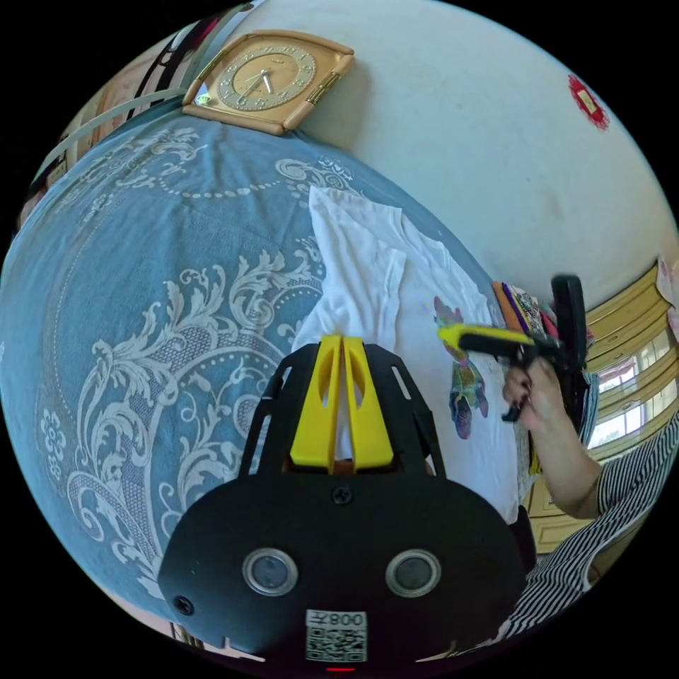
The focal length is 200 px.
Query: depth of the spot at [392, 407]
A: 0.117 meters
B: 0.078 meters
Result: B
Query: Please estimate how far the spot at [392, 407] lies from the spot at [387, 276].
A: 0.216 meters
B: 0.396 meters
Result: A
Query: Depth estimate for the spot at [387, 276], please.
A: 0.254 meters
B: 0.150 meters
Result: A
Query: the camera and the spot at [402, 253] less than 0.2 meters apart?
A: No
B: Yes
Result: A
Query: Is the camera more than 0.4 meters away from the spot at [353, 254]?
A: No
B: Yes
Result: A
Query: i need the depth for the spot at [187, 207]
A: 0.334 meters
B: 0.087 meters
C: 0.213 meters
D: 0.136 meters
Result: D
